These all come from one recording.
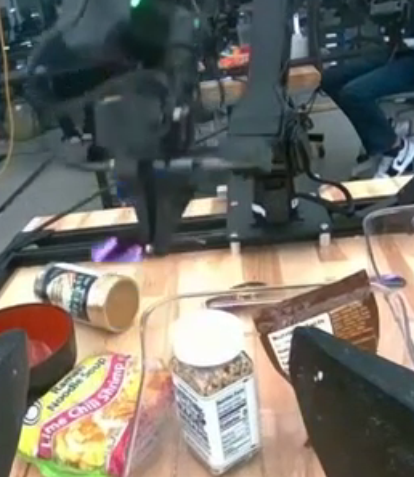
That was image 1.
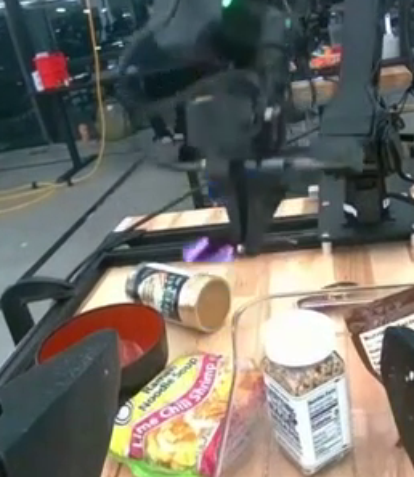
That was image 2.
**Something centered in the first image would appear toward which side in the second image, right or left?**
right

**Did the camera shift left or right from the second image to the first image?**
right

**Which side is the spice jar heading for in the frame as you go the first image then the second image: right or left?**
right

